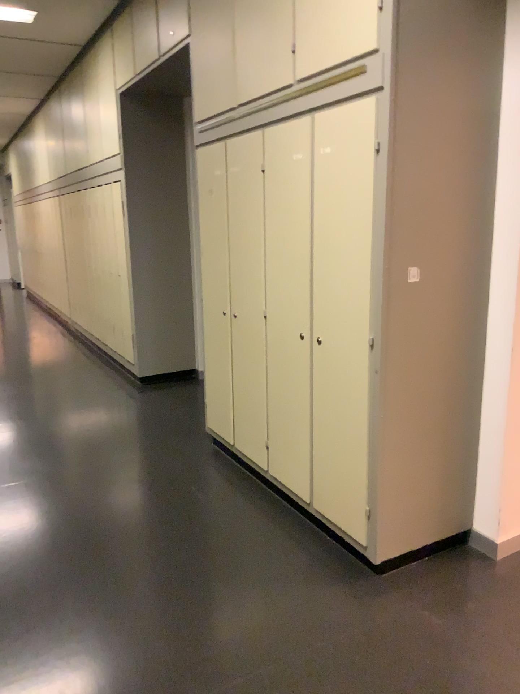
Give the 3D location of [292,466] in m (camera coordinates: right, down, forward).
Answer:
(0.16, 0.61, 2.76)

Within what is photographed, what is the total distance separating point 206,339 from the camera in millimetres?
3363

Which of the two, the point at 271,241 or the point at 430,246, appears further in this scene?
the point at 271,241

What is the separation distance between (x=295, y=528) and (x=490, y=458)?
94 cm

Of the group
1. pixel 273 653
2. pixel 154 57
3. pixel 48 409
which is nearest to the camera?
pixel 273 653

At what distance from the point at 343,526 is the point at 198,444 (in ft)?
4.98

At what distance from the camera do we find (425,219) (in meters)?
2.10

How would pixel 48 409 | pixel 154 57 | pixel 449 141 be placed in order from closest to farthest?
1. pixel 449 141
2. pixel 154 57
3. pixel 48 409

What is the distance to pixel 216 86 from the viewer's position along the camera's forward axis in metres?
2.97

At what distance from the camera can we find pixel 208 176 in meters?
3.11

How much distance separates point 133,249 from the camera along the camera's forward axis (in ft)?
15.9

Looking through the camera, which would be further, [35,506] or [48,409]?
[48,409]

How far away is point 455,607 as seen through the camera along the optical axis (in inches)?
83.9

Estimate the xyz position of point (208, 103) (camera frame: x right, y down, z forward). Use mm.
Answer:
(-266, -1250, 3037)

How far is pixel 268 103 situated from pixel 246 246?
0.69 m

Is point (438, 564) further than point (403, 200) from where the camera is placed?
Yes

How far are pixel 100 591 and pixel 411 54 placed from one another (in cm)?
228

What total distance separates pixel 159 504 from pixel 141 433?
3.39 ft

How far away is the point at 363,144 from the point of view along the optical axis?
2051 millimetres

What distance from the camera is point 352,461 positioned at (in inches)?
91.0

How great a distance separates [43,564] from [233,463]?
1.27 meters

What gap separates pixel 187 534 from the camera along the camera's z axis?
105 inches

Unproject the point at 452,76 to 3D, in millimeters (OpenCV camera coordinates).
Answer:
(689, -938, 2045)
